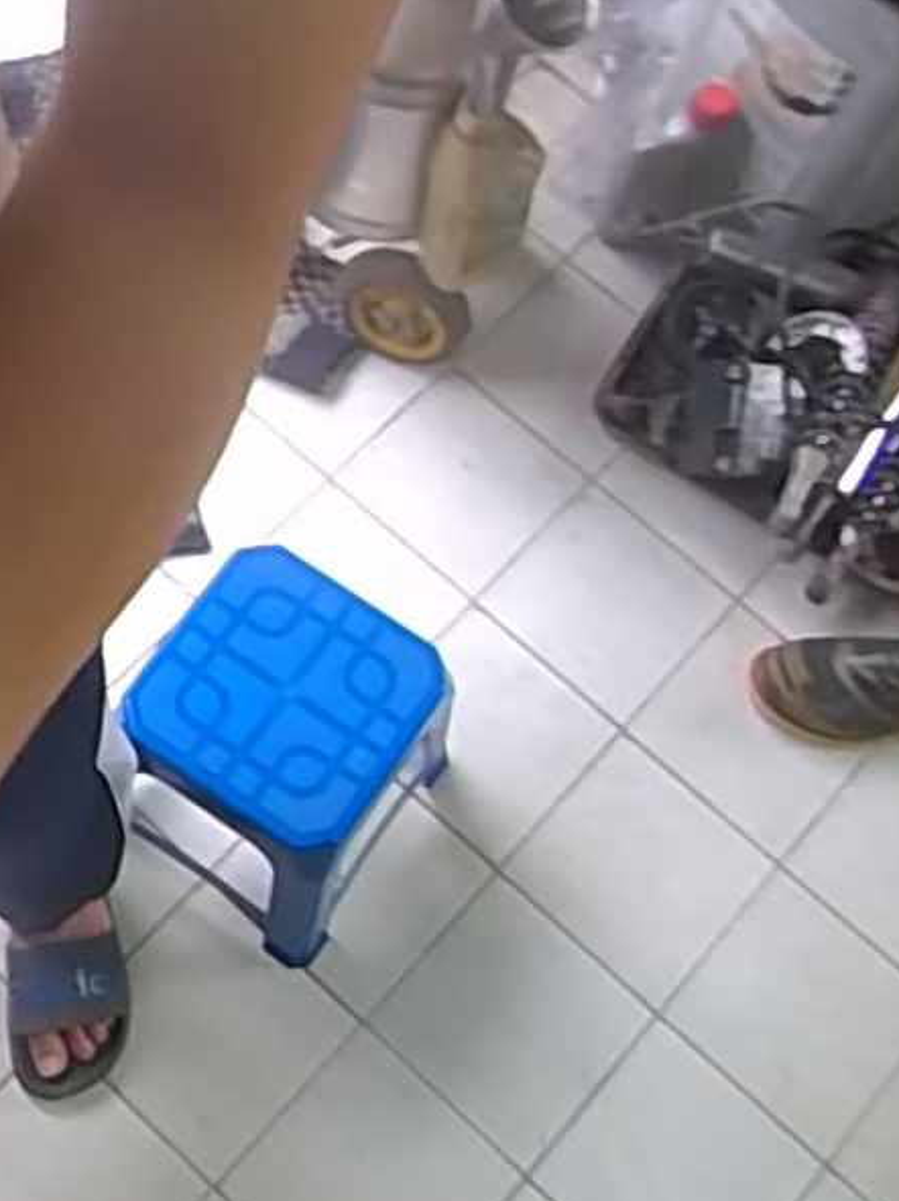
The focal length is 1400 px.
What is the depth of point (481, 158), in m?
1.24
